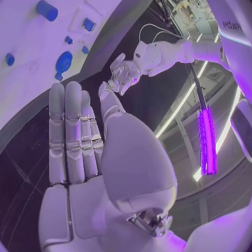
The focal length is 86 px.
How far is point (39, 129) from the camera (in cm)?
56.4
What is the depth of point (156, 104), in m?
1.172
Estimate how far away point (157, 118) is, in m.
1.256
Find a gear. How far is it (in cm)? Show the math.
Location: (63, 62)
Opposite edges: (58, 73), (69, 52)
Size in pixels = √((69 - 58)² + (73 - 52)²) = 24 px
True size ≈ 5.8 cm
Depth = focal length × true size / size in pixels = 86 × 5.8 / 24 = 20.8 cm
